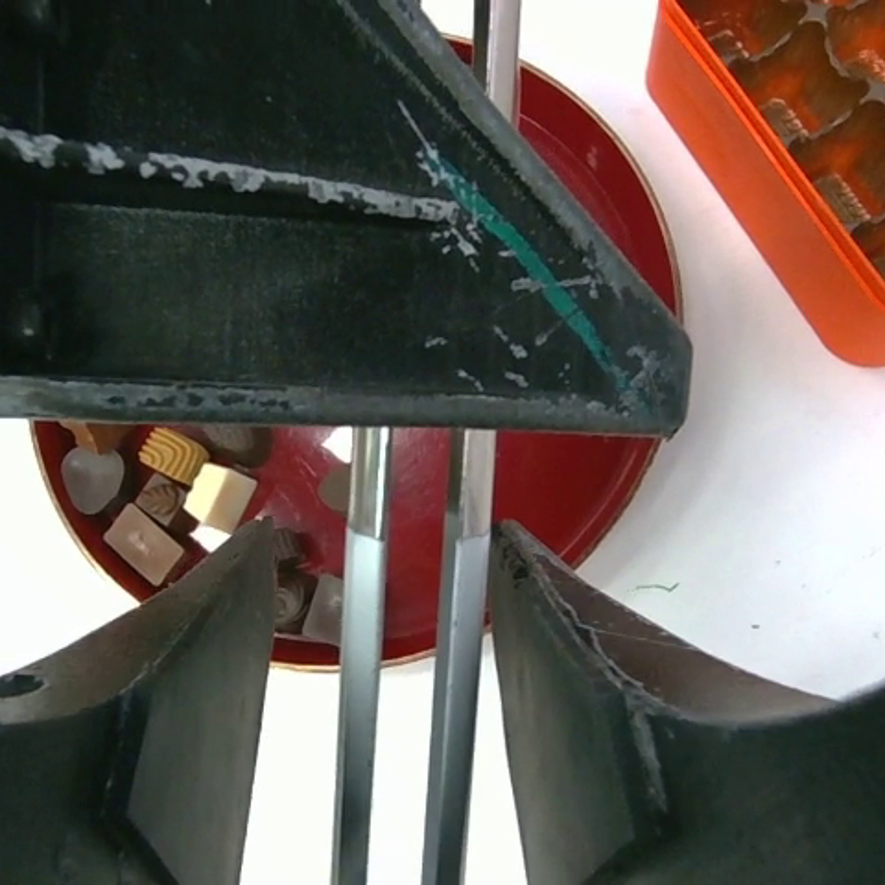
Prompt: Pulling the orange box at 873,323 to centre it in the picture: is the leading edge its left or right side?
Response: Left

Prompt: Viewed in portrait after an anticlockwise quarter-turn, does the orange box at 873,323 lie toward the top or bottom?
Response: Top

